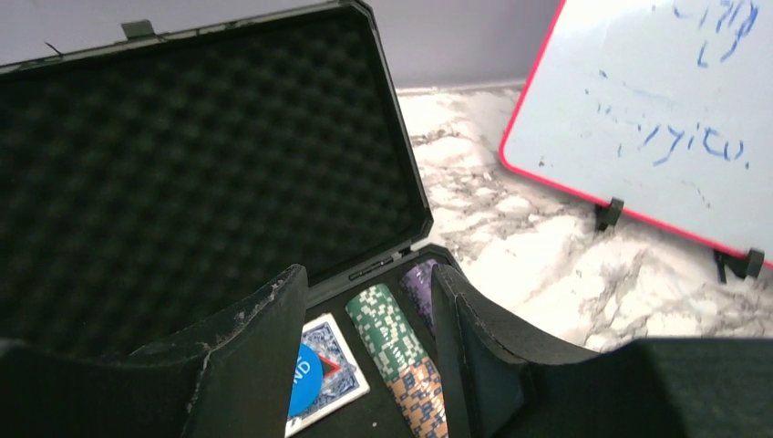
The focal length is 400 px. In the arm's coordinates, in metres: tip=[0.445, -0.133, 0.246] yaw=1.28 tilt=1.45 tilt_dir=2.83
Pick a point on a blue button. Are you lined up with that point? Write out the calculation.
Blue button: pixel (307, 379)
Going straight down, the gripper lands at: (345, 372)
Gap right in the picture ≈ -0.026 m
Gap up in the picture ≈ -0.008 m
Picture right, in the arm's axes = (cos(yaw), sin(yaw)) = (cos(1.28), sin(1.28)) = (0.287, 0.958)
Picture up, in the arm's axes = (-sin(yaw), cos(yaw)) = (-0.958, 0.287)
Move = gap right × picture right + gap up × picture up = -0.026 × (0.287, 0.958) + (-0.008) × (-0.958, 0.287) = (0.000, -0.027) m
Goal = tip + move = (0.445, -0.133) + (0.000, -0.027) = (0.445, -0.160) m
Distance to move = √(0.000² + (-0.027)²) = 0.027 m
Lined up (within 0.02 m)? 0.027 ≥ 0.02, so no
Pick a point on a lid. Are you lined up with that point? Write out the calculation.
Lid: pixel (211, 164)
Going straight down, the gripper lands at: (345, 372)
Gap right in the picture ≈ -0.112 m
Gap up in the picture ≈ 0.136 m
Picture right, in the arm's axes = (cos(yaw), sin(yaw)) = (cos(1.28), sin(1.28)) = (0.287, 0.958)
Picture up, in the arm's axes = (-sin(yaw), cos(yaw)) = (-0.958, 0.287)
Move = gap right × picture right + gap up × picture up = -0.112 × (0.287, 0.958) + 0.136 × (-0.958, 0.287) = (-0.162, -0.068) m
Goal = tip + move = (0.445, -0.133) + (-0.162, -0.068) = (0.283, -0.201) m
Distance to move = √((-0.162)² + (-0.068)²) = 0.176 m
Lined up (within 0.02 m)? 0.176 ≥ 0.02, so no
